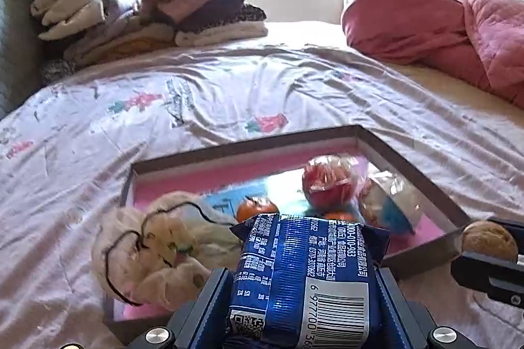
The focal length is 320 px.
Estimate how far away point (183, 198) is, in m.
0.218
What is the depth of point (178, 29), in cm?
105.8
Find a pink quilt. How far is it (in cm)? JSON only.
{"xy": [494, 42], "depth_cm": 63.3}
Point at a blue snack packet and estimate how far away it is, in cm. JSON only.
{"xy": [305, 307], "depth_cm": 9.5}
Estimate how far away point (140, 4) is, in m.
1.038
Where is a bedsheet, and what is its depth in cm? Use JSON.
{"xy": [257, 88], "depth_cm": 59.9}
